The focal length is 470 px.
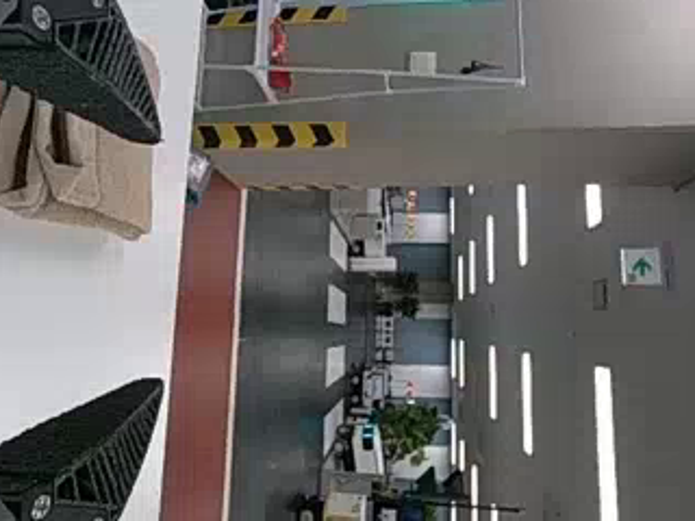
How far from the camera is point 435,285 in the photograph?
12152 millimetres

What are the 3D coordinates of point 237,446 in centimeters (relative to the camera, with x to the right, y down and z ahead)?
(-77.1, 130.6, 331.2)

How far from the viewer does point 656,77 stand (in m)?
2.080

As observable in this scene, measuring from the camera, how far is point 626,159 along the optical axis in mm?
2403

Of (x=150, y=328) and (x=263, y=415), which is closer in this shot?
(x=150, y=328)

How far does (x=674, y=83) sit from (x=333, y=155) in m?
1.592

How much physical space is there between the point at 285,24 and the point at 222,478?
2.708 m

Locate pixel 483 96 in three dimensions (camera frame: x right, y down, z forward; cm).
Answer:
(62.9, -76.1, 217.5)

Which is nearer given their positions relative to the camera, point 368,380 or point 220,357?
point 220,357

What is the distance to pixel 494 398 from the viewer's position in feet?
26.513

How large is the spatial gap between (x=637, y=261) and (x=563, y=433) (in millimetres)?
2593

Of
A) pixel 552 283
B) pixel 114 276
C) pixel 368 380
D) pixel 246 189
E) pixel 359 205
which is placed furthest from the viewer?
pixel 368 380

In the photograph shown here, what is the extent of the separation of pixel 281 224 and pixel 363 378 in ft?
18.966

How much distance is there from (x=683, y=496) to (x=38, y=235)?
346.5 cm

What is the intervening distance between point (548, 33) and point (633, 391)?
2.511m

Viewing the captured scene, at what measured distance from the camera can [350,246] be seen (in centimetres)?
943.4

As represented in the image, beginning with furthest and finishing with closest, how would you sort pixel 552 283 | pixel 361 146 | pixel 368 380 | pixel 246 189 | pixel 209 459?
pixel 368 380, pixel 552 283, pixel 246 189, pixel 209 459, pixel 361 146

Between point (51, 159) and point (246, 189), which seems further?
point (246, 189)

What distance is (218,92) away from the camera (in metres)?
2.322

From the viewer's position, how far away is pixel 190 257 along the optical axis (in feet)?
8.408

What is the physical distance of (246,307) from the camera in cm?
347.2

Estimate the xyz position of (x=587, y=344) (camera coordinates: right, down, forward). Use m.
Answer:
(2.124, 0.740, 4.154)

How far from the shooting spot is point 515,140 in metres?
2.237
